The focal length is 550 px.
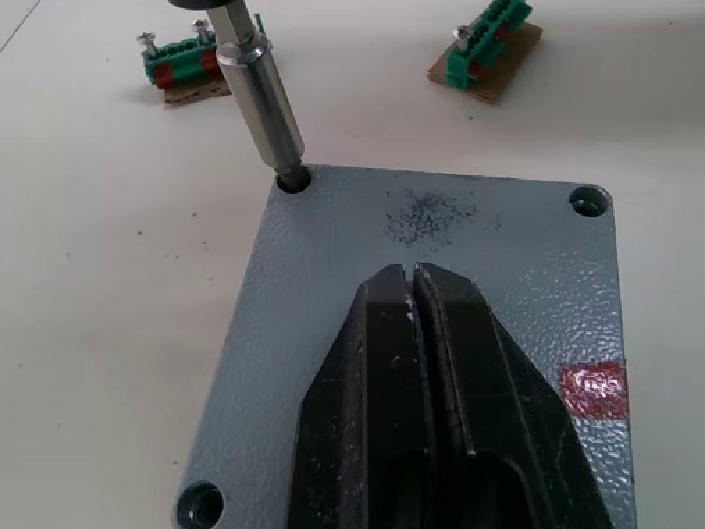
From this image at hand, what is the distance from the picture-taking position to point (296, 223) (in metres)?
0.113

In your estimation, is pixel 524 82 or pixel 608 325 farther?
pixel 524 82

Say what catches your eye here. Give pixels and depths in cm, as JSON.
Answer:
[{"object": "lid", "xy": [524, 270], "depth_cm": 10.3}]

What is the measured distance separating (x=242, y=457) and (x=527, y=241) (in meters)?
0.066

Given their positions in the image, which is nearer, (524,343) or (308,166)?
(524,343)

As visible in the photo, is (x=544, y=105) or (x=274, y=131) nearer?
(x=274, y=131)

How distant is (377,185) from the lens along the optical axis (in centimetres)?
11.7

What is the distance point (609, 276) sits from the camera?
3.94 inches

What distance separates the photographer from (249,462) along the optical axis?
9.0cm

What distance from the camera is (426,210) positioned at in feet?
0.367

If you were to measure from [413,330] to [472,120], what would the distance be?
0.458 ft

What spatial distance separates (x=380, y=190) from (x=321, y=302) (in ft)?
0.095

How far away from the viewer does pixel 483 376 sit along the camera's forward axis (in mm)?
67

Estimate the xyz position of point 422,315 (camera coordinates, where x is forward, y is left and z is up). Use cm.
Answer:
(8.7, -1.1, -0.8)

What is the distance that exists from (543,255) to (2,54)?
270mm

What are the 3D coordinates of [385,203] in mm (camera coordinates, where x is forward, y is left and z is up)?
(114, -7, 13)

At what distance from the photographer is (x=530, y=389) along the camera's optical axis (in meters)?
0.068

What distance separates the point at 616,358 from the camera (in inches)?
3.67
